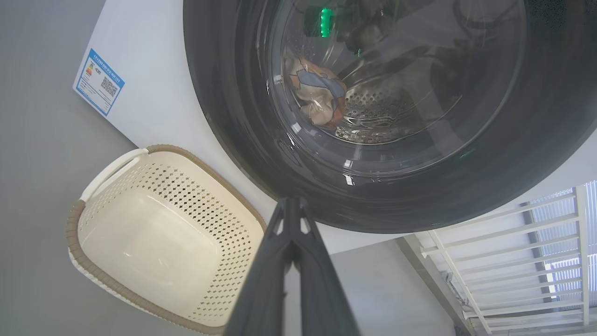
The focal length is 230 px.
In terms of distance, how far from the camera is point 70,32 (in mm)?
420

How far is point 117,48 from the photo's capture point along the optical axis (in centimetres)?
31.4

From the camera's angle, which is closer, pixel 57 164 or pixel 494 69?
pixel 494 69

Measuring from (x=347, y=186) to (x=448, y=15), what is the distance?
24.7cm

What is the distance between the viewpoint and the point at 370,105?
1.189ft

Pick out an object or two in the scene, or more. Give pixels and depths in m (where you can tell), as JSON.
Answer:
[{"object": "white railing", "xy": [513, 233]}, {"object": "clothes", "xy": [316, 95], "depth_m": 0.385}, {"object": "door", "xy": [224, 93], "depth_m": 0.288}]

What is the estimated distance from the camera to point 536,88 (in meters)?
0.223

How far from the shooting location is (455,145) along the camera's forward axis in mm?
292

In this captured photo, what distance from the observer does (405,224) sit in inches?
13.41

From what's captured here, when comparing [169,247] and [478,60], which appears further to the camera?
[169,247]

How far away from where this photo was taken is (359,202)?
346mm

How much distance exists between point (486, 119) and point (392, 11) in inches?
6.83

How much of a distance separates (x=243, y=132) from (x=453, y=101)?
0.285 metres

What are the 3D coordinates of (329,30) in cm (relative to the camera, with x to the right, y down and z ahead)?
(4.2, -18.8, 31.9)

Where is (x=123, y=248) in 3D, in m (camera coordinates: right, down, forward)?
(-0.291, 0.143, 0.362)

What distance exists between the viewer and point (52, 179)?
322 millimetres

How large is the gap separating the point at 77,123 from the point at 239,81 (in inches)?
13.10

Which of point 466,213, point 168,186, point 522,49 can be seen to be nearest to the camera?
point 522,49
